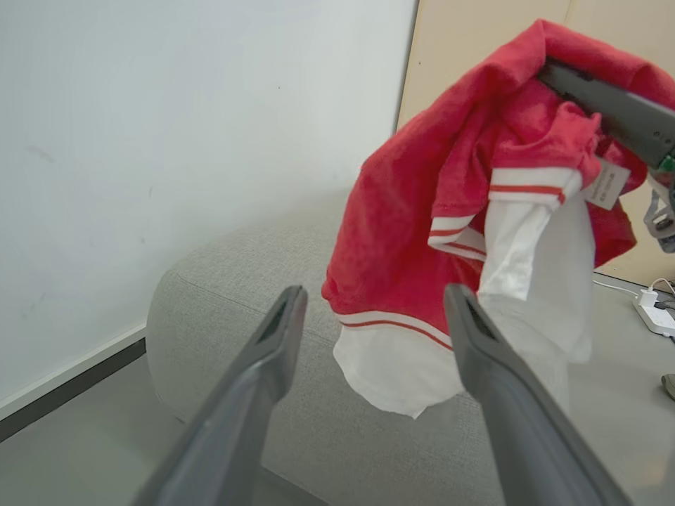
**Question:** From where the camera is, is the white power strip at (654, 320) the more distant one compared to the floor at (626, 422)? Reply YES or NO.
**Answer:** YES

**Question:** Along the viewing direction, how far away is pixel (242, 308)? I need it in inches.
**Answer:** 16in

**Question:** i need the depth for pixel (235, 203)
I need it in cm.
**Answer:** 86cm

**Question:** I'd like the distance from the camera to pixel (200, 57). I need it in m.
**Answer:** 0.67m

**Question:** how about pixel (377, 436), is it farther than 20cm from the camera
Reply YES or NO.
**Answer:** YES

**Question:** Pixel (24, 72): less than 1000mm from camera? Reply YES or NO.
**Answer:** YES

